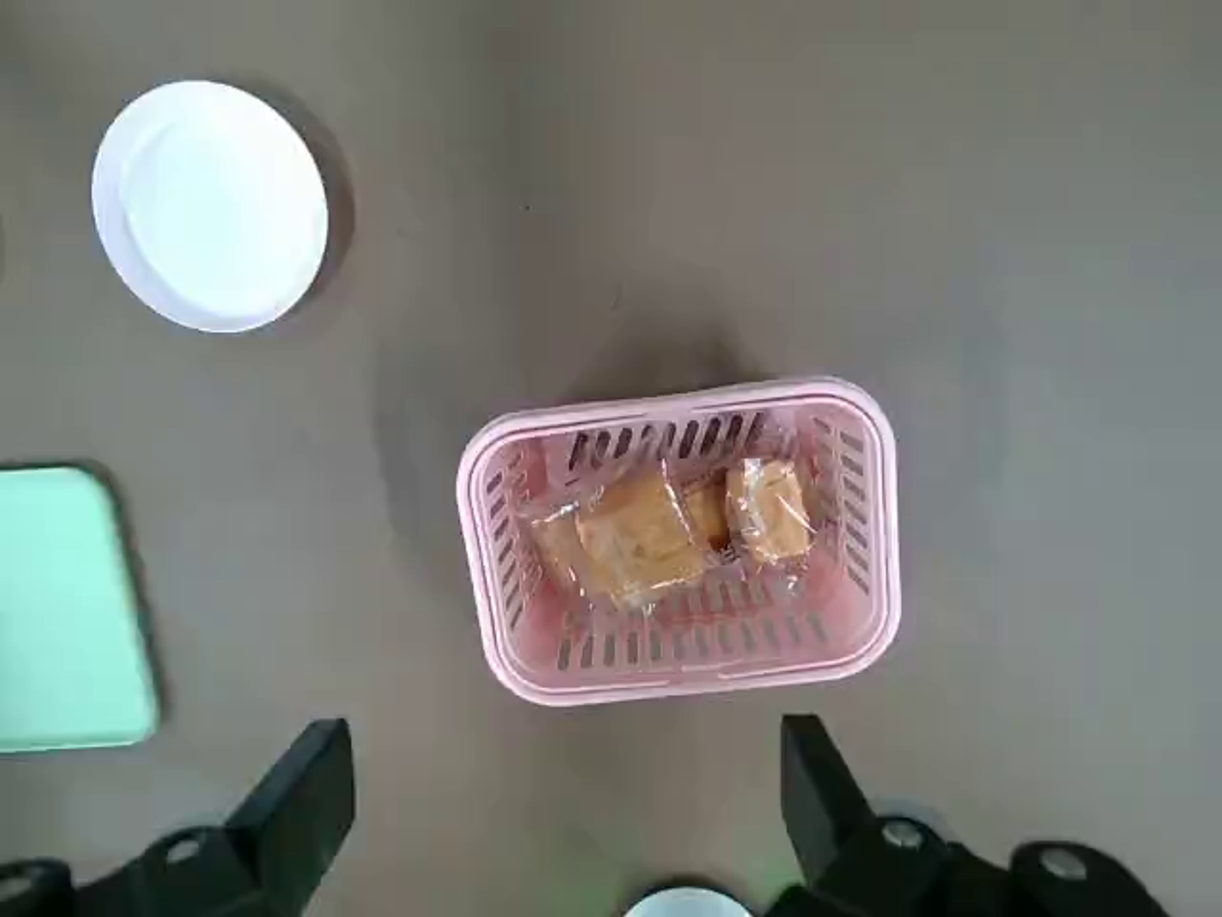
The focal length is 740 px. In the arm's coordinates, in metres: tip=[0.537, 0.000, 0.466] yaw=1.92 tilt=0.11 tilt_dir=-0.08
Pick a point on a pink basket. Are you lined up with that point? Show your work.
Pink basket: at (676, 541)
Spot straight below the gripper: (629, 410)
Gap right in the picture ≈ 0.035 m
Gap up in the picture ≈ -0.071 m
Picture right, in the arm's axes = (cos(yaw), sin(yaw)) = (cos(1.92), sin(1.92)) = (-0.342, 0.940)
Picture up, in the arm's axes = (-sin(yaw), cos(yaw)) = (-0.940, -0.342)
Move = gap right × picture right + gap up × picture up = 0.035 × (-0.342, 0.940) + (-0.071) × (-0.940, -0.342) = (0.055, 0.057) m
Target = tip + move = (0.537, 0.000) + (0.055, 0.057) = (0.592, 0.057) m
Distance to move = √(0.055² + 0.057²) = 0.079 m
Lined up (within 0.02 m)? 0.079 ≥ 0.02, so no
